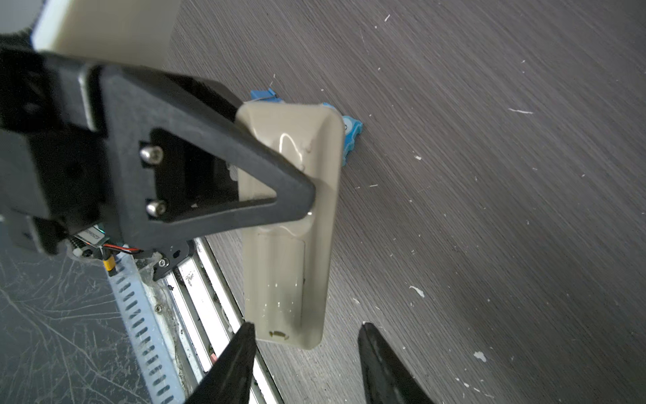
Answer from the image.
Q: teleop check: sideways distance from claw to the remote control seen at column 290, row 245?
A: 0.7 cm to the left
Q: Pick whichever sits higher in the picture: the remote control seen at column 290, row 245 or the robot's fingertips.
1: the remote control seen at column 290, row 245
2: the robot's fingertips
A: 1: the remote control seen at column 290, row 245
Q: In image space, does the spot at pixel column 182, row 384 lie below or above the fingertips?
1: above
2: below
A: 2: below
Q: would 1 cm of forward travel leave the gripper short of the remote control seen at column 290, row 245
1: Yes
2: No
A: 1: Yes
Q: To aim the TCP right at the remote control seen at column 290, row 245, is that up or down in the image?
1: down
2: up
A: 2: up
